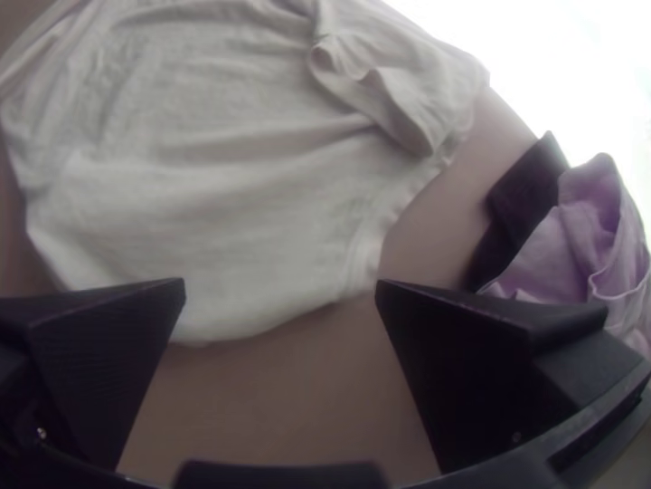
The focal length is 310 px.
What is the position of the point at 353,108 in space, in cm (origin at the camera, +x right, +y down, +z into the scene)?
(2.7, -12.0, 25.7)

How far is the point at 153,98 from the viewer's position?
22.5cm

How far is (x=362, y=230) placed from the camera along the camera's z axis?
24.6 centimetres

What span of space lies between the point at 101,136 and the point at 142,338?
9.16 inches

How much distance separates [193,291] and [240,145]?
122mm

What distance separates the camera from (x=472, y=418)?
0.196 feet

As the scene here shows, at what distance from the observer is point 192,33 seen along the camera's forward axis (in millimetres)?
238

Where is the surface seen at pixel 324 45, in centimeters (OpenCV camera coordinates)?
(0.4, -18.4, 24.9)

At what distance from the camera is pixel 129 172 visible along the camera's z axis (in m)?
0.209

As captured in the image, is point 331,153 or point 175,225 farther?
point 331,153

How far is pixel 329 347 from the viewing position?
0.759 feet

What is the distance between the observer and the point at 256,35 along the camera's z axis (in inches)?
9.83

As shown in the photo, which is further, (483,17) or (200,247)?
(483,17)

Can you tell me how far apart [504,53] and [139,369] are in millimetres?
483

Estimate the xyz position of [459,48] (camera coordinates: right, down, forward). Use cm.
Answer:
(17.2, -22.6, 29.5)

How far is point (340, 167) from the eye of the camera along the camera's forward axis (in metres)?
0.248

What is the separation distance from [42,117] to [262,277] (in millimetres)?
280

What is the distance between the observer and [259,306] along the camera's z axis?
22.5cm

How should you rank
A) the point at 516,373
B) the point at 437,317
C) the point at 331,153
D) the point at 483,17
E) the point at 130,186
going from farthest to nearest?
the point at 483,17 > the point at 331,153 > the point at 130,186 > the point at 437,317 > the point at 516,373

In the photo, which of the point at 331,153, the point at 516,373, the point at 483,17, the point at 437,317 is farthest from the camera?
the point at 483,17

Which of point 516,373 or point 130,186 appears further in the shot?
point 130,186

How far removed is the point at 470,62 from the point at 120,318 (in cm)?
39.7

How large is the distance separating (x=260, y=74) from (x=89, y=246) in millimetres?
206
